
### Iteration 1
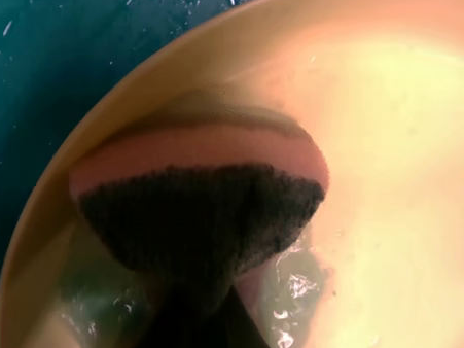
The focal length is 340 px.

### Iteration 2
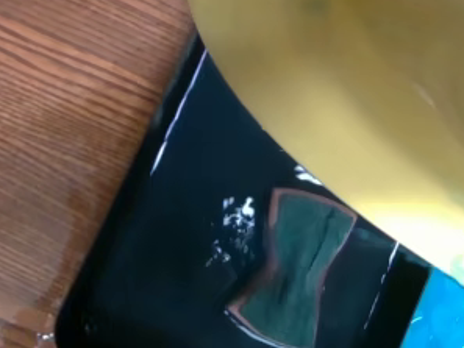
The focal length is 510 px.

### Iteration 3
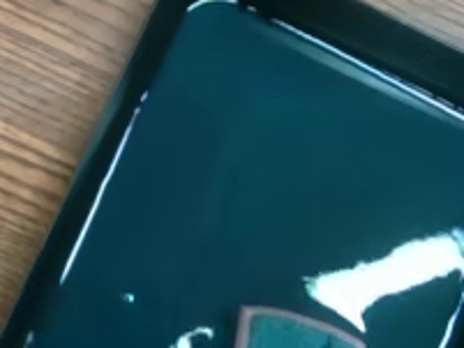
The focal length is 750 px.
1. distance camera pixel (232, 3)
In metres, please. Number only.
0.342
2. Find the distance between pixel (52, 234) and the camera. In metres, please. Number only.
0.286
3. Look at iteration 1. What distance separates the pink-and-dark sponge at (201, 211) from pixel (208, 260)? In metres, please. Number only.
0.011
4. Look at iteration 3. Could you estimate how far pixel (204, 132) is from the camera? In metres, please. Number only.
0.332
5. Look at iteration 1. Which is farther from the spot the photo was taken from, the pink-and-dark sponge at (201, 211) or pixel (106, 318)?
pixel (106, 318)
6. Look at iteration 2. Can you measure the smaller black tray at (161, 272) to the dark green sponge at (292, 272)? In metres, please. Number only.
0.082
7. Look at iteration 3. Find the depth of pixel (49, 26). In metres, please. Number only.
0.335
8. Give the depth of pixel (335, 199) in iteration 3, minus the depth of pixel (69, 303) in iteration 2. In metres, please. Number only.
0.044
